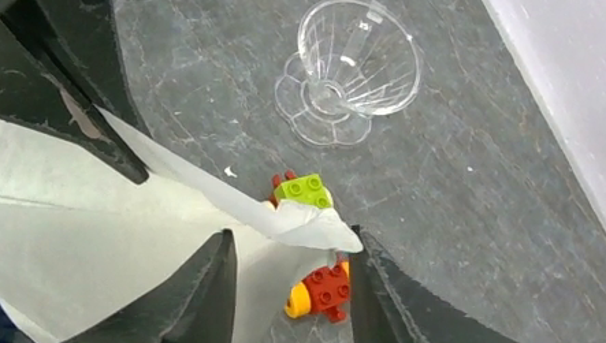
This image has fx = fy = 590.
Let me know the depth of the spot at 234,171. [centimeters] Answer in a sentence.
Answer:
It's roughly 47.5 cm from the lens.
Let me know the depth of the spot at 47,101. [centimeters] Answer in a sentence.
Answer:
It's roughly 12.9 cm from the lens.
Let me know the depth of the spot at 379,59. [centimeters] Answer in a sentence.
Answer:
It's roughly 49.4 cm from the lens.
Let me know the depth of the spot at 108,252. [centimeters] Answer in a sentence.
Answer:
It's roughly 18.4 cm from the lens.
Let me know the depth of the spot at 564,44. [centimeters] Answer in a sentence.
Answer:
It's roughly 61.7 cm from the lens.
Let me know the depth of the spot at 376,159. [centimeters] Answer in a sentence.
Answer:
It's roughly 52.8 cm from the lens.
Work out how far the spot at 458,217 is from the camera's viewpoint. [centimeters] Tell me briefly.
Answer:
Roughly 53.5 cm.
